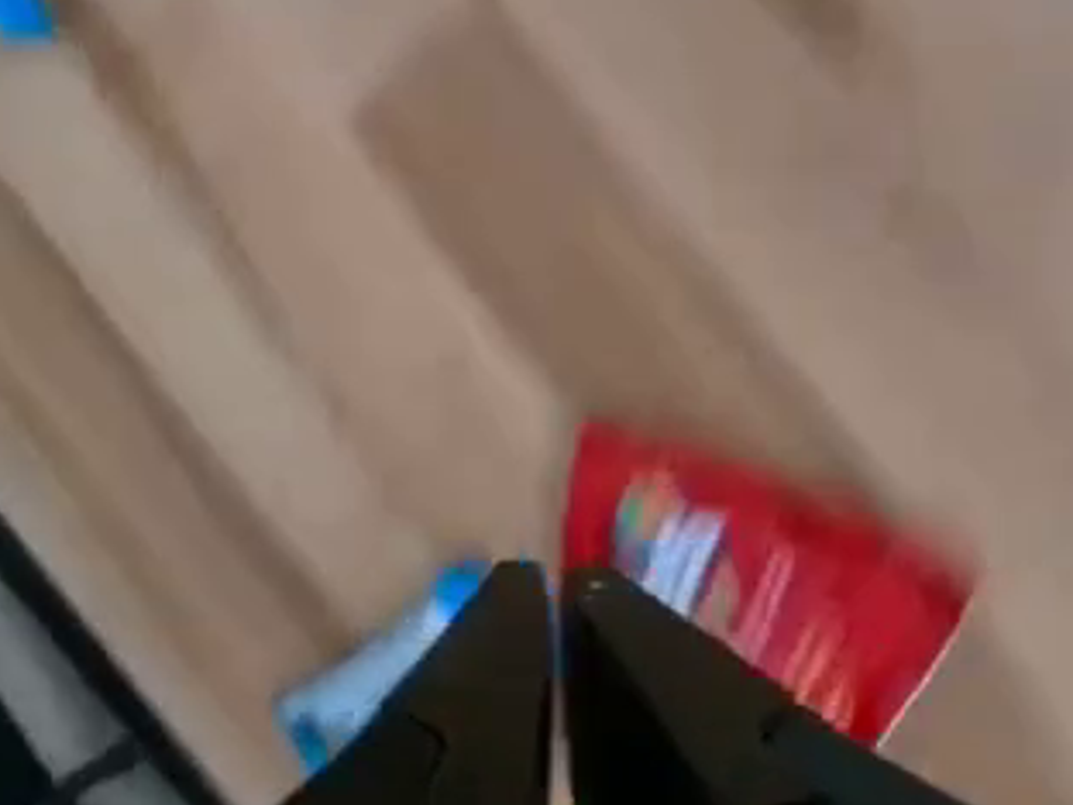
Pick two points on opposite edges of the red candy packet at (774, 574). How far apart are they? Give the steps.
Actual size ~ 7.3 cm
Endpoints: (575, 457), (930, 667)
Size in the image = sqrt((930 - 575)**2 + (667 - 457)**2) = 412 px
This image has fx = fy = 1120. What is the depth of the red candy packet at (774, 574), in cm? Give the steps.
Distance from the camera = focal length * actual size / size in the image = 1120 * 7.3 / 412 = 19.8 cm
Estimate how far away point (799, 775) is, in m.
0.065
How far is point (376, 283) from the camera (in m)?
0.223
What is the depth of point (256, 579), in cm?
28.3
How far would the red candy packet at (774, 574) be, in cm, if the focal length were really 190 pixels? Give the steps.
Distance from the camera = focal length * actual size / size in the image = 190 * 7.3 / 412 = 3.4 cm
